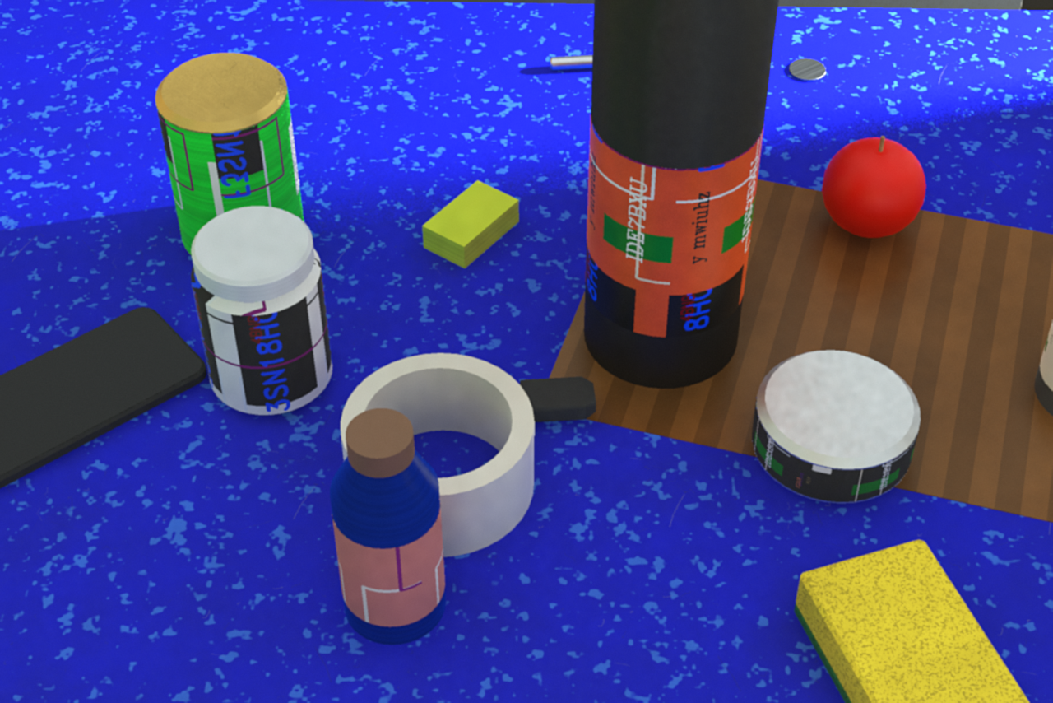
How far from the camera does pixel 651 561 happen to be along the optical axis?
85.2cm

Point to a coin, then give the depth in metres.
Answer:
(807, 70), 1.146 metres

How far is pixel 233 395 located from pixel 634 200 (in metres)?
0.243

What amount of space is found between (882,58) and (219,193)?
0.477 m

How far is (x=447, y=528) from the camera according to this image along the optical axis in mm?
839

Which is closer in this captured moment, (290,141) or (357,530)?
(357,530)

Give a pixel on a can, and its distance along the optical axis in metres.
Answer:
(227, 139), 0.933 metres

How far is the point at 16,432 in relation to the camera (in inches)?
35.57

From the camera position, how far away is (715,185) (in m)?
0.839

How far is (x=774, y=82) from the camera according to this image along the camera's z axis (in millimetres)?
1140

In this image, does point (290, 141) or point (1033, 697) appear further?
point (290, 141)

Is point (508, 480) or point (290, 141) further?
point (290, 141)

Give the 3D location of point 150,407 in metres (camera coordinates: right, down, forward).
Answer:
(-0.206, 0.031, 0.924)

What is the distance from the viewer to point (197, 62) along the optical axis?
3.180 ft

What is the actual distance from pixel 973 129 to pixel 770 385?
314 millimetres

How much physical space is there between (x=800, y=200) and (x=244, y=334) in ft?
1.224

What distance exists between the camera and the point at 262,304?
0.864m

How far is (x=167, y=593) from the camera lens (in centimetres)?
83.8

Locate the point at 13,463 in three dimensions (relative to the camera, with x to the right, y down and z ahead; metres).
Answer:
(-0.270, 0.059, 0.888)
